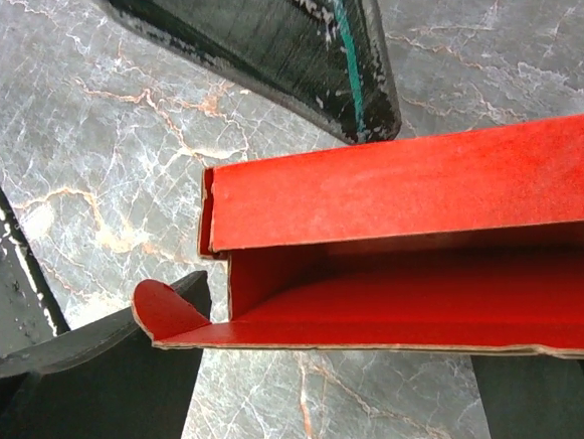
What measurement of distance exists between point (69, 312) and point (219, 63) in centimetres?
19.4

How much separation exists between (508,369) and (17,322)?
26.1cm

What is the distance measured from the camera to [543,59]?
168 millimetres

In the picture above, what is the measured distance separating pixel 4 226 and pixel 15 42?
0.13 m

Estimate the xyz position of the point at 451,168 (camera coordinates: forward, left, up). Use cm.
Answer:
(9.2, -3.5, 1.1)

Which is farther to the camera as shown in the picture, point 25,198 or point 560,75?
point 25,198

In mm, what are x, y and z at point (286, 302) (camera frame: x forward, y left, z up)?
(122, 1, -23)

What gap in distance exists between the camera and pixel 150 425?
0.10m

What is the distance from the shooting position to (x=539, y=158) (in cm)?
8.5

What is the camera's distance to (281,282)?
0.14 metres

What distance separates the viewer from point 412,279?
0.13m

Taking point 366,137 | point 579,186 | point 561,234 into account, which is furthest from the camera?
point 561,234

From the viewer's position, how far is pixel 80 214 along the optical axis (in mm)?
257

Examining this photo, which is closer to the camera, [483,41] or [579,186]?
[579,186]

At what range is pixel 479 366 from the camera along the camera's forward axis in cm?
12.2

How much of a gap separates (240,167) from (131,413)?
0.199 ft

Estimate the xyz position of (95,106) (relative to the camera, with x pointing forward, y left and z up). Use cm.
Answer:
(27.2, 11.5, 6.7)

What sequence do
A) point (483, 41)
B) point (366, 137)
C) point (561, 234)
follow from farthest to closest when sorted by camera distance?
point (483, 41), point (561, 234), point (366, 137)

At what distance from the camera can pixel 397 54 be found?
196mm

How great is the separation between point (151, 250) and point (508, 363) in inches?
7.13

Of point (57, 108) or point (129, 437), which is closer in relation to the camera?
point (129, 437)

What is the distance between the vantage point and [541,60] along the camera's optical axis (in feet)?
0.55

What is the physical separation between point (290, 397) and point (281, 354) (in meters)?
0.02
